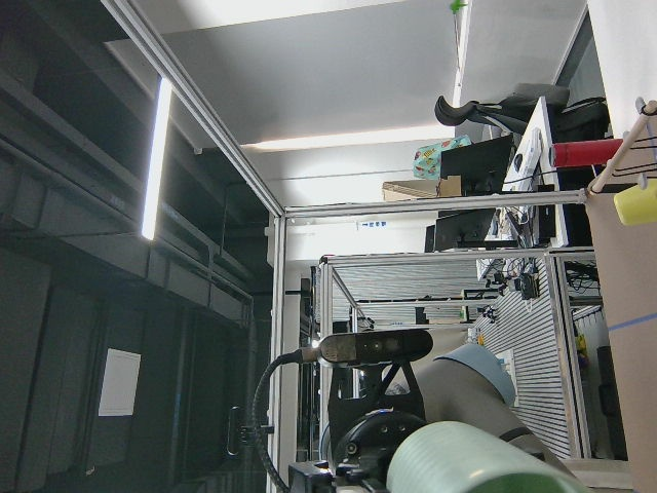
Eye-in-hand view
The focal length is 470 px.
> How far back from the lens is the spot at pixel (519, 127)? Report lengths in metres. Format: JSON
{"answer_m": 2.606}
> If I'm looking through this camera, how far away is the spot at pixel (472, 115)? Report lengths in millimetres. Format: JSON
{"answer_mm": 2733}
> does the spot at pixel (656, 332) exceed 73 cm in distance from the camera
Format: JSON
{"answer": true}
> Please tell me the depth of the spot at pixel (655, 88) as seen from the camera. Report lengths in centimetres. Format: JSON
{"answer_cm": 116.5}
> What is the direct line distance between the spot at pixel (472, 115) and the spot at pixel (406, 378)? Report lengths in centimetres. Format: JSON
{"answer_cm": 263.0}
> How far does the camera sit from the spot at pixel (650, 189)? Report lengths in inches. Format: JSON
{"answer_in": 30.4}
